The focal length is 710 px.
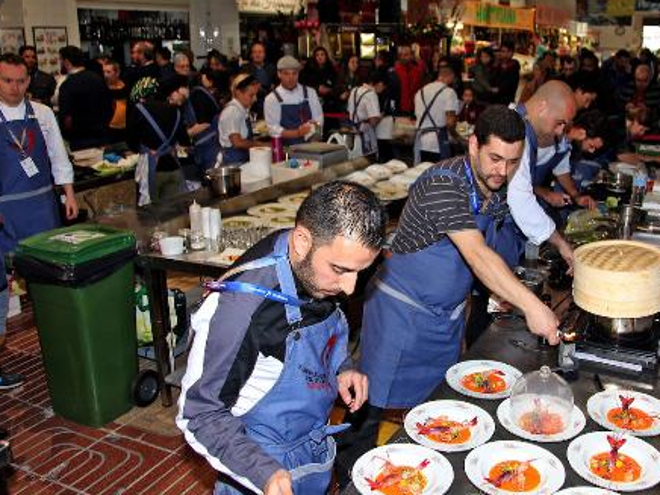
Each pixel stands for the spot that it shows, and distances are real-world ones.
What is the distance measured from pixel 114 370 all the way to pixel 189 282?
218 cm

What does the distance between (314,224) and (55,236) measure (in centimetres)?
259

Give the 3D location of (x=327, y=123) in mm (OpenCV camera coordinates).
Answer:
(-28, -1885, 10881)

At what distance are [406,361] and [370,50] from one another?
12.5m

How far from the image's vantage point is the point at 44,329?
3984 mm

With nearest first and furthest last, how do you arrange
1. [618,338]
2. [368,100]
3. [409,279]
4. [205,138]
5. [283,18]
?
[618,338] → [409,279] → [205,138] → [368,100] → [283,18]

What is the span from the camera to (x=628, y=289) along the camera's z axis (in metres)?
2.31

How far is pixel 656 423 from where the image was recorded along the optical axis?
2.22 m

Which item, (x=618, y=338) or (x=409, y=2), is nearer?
(x=618, y=338)

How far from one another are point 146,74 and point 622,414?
8156 mm

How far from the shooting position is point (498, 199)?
3073 millimetres

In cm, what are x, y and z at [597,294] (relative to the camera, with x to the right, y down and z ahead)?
(91, 16, 237)

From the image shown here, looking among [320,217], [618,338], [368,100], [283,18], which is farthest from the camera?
[283,18]

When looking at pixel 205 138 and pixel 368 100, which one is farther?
pixel 368 100

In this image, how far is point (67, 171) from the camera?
5.21m

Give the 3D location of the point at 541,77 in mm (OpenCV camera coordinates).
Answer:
(2655, -2133, 8830)

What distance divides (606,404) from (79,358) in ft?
9.10

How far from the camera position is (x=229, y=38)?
13.5 m

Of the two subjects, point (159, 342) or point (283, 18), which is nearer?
point (159, 342)

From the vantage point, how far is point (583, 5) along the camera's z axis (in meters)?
29.5

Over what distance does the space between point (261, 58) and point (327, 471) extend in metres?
8.41

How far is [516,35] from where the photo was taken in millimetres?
22876

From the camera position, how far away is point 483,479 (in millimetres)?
1950
